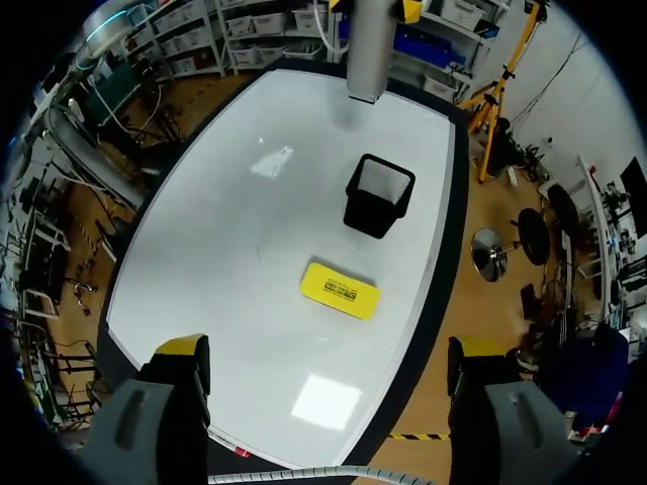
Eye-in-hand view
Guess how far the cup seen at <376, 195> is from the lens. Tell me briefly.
Around 349 millimetres.
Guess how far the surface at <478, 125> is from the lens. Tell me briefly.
Around 1310 millimetres.
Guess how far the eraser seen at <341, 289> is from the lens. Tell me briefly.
Around 291 millimetres.
